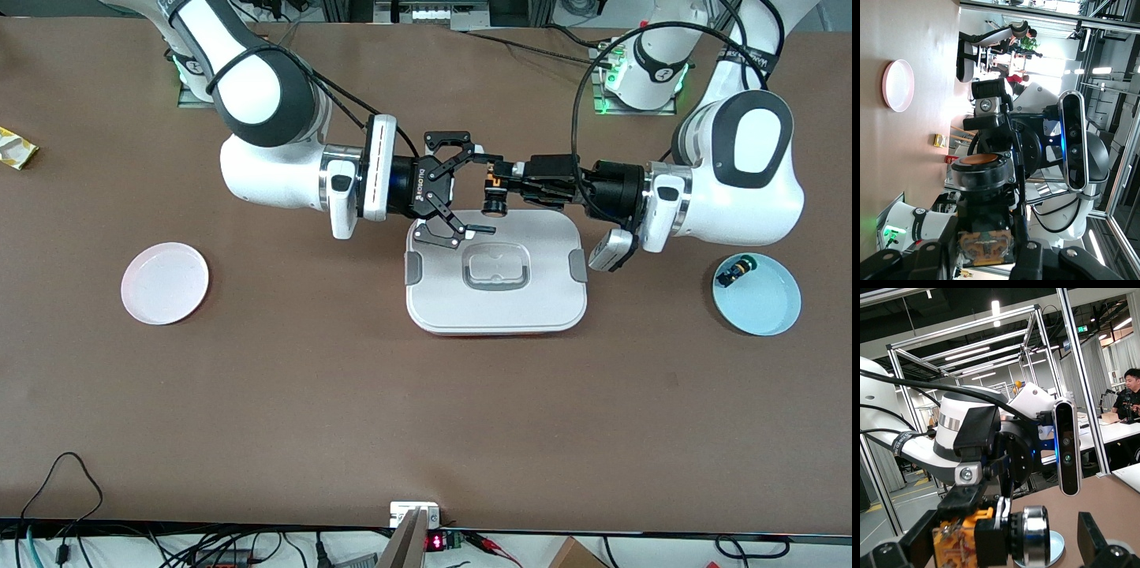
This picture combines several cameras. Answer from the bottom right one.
Q1. side-to-side offset of the switch at x=1014, y=535 from fingertips
(Unit: inches)
A1. right by 0.1

